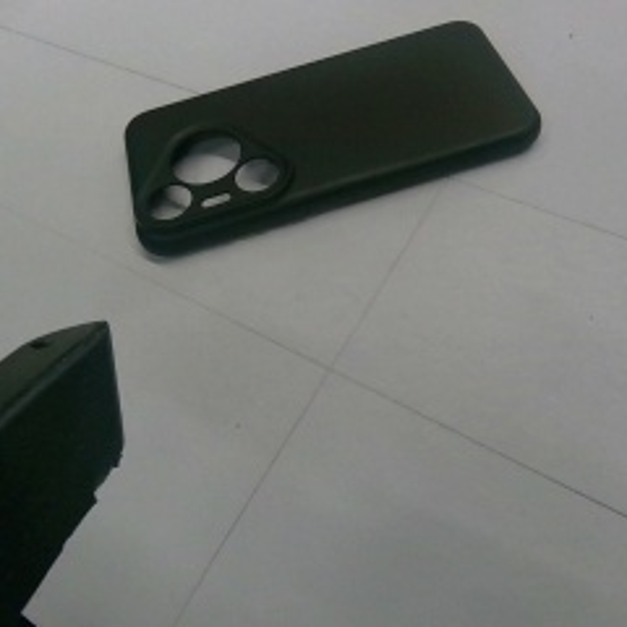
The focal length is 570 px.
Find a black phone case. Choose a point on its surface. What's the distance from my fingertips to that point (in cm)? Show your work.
Where the fingertips would meet: at (388, 346), depth ≈ 11.2 cm
Black phone case: at (403, 111), depth ≈ 23.4 cm
Forward = object depth - fingertip depth = 23.4 - 11.2 = 12.2 cm
Right of the fingertips ≈ 1.6 cm
Down from the fingertips ≈ -9.0 cm
Total distance = √(forward² + right² + down²) = √(12.2² + 1.6² + (-9.0)²) = 15.2 cm
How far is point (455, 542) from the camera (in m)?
0.16
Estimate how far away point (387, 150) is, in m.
0.23
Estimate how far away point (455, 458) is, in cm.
17.4
